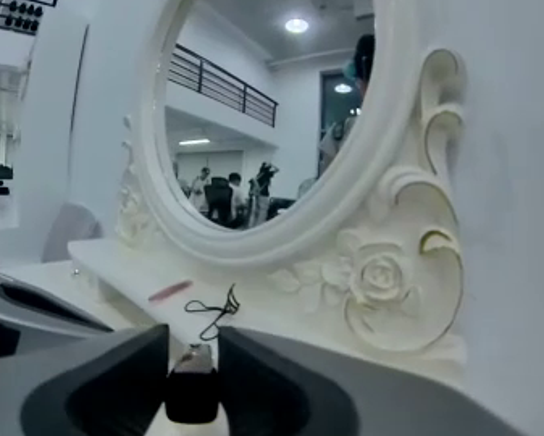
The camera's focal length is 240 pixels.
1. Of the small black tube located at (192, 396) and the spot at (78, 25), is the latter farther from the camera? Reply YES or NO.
YES
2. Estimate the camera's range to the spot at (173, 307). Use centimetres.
30.1
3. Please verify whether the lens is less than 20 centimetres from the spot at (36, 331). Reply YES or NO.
YES
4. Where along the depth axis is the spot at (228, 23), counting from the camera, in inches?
15.3
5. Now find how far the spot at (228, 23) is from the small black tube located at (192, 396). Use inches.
21.5
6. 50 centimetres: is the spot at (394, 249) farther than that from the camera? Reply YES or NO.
NO
